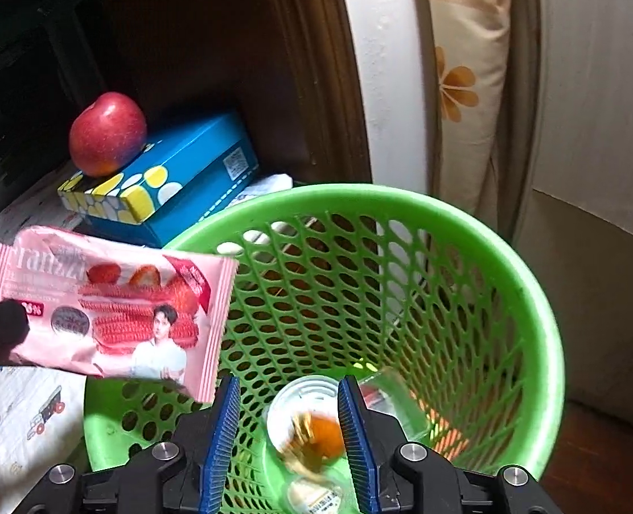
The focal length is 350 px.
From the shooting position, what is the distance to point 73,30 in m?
0.593

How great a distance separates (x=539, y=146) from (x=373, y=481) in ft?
1.589

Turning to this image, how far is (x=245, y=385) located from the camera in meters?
0.322

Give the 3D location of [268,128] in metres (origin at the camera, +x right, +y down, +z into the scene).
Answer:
(-0.047, -0.136, 0.350)

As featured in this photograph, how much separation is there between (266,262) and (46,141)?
81.5cm

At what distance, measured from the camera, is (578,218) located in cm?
40.6

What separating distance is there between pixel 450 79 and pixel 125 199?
0.491 m

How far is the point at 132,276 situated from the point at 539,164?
495 millimetres

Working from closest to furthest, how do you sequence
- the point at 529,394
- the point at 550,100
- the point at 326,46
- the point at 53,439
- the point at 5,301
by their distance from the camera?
the point at 5,301 < the point at 529,394 < the point at 53,439 < the point at 326,46 < the point at 550,100

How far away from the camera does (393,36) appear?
42.1cm

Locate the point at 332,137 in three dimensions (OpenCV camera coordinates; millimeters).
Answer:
(18, -123, 346)

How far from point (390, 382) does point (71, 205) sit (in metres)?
0.442

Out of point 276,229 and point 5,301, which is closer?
point 5,301

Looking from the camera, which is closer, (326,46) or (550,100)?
(326,46)

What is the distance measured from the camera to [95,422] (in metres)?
0.149

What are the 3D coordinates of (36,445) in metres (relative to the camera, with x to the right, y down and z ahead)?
(-0.233, 0.152, 0.191)

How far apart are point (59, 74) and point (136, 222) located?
2.518ft

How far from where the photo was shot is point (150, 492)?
55 millimetres

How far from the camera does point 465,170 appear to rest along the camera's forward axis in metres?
0.582

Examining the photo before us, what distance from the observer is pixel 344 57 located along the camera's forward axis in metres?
0.307

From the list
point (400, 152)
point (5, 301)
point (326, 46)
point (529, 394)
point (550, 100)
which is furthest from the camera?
point (400, 152)

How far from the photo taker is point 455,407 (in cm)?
25.9

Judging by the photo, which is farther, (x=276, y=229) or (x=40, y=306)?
(x=276, y=229)
